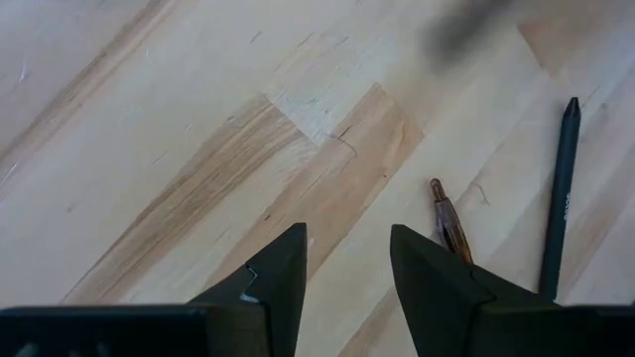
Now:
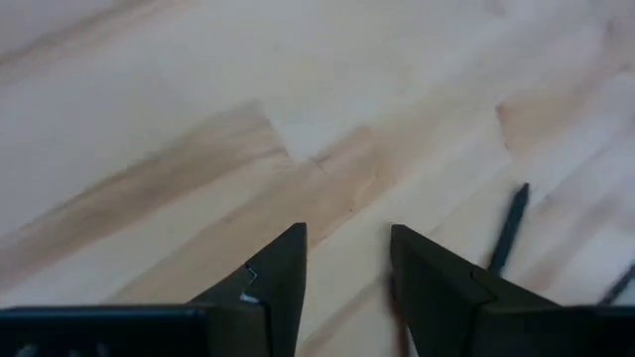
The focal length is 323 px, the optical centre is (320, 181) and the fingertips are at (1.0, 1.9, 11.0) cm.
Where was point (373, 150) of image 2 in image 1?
[393, 109]
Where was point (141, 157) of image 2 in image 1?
[174, 174]
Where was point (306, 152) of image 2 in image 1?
[324, 130]
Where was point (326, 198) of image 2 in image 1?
[356, 171]
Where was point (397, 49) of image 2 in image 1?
out of view
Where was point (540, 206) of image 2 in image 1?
[596, 117]
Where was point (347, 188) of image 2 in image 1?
[375, 155]
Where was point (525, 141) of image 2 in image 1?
[561, 53]
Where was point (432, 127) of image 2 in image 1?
[449, 67]
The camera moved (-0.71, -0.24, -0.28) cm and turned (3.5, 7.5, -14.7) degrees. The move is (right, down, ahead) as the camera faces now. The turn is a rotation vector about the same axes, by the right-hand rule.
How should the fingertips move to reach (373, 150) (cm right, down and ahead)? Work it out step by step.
In image 1: (393, 109)
Lens distortion: small
Corrected for the turn = (393, 109) rotated by (-3.5, -7.5, 14.7) degrees = (362, 146)
Parallax in x = 362 - 373 = -11 px
Pixels from centre = 362 - 320 = 42 px
Depth = (focal length * move right - pixels from centre * move ahead) / parallax = (323 * (-0.71) - 42 * (-0.28)) / (-11) = (-229.33 - (-11.76)) / (-11) = -217.57 / (-11) = 19.8 cm
Right of the camera = (x - centre x) * depth / focal length = (373 - 320) * 19.8 / 323 = 3.2 cm
Down from the camera = (y - centre y) * depth / focal length = (150 - 181) * 19.8 / 323 = -1.9 cm
Offset = (right, down, depth) - fingertips = (3.2, -1.9, 19.8) - (1.0, 1.9, 11.0) = (2.2, -3.8, 8.8) cm
Between the fingers? no
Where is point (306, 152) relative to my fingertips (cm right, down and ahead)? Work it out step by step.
In image 1: (324, 130)
Lens distortion: small
Corrected for the turn = (324, 130) rotated by (-3.5, -7.5, 14.7) degrees = (292, 147)
Parallax in x = 292 - 306 = -14 px
Pixels from centre = 292 - 320 = -28 px
Depth = (focal length * move right - pixels from centre * move ahead) / parallax = (323 * (-0.71) - (-28) * (-0.28)) / (-14) = (-229.33 - 7.84) / (-14) = -237.17 / (-14) = 16.9 cm
Right of the camera = (x - centre x) * depth / focal length = (306 - 320) * 16.9 / 323 = -0.7 cm
Down from the camera = (y - centre y) * depth / focal length = (152 - 181) * 16.9 / 323 = -1.5 cm
Offset = (right, down, depth) - fingertips = (-0.7, -1.5, 16.9) - (1.0, 1.9, 11.0) = (-1.7, -3.4, 5.9) cm
Between the fingers? no
